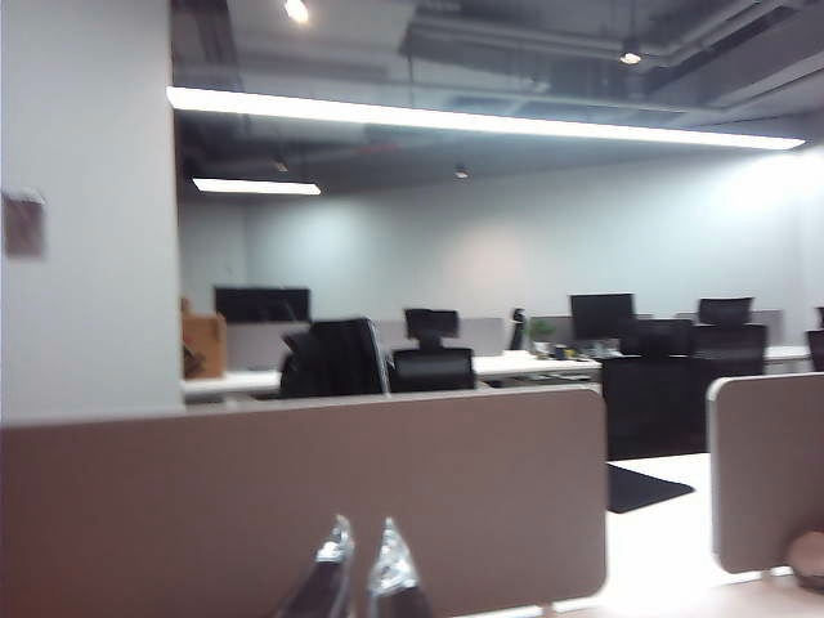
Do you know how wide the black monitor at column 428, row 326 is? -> approximately 28.0 cm
